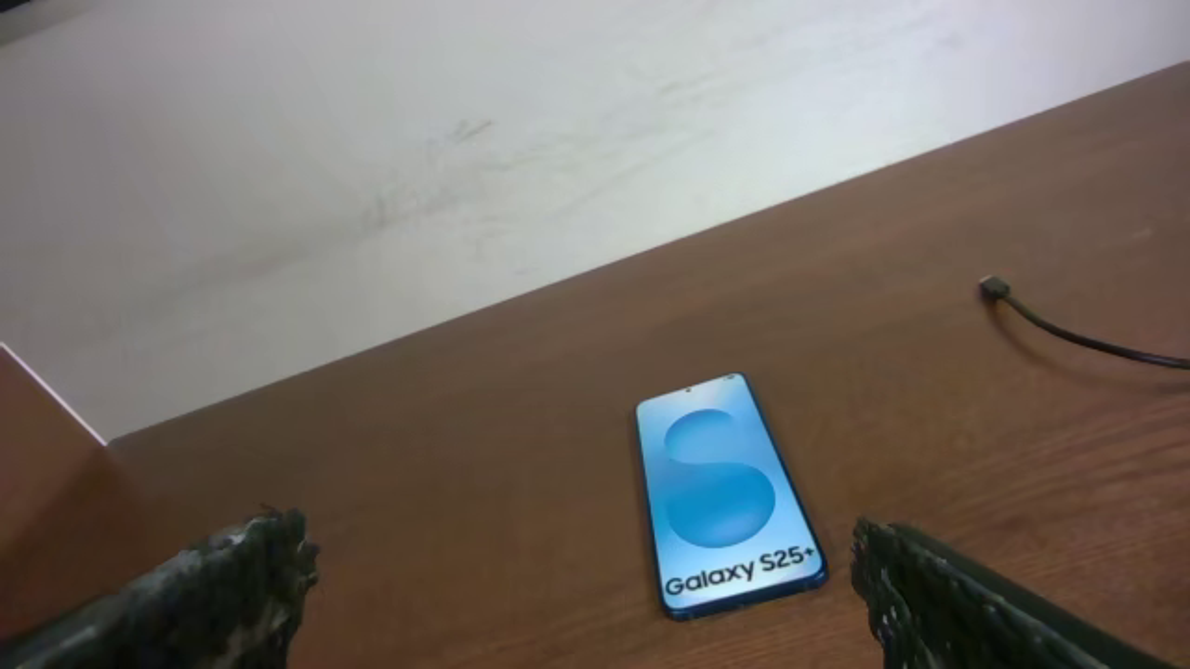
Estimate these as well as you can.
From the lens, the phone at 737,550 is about 28.5 cm away.
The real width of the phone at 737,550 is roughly 7.6 cm.
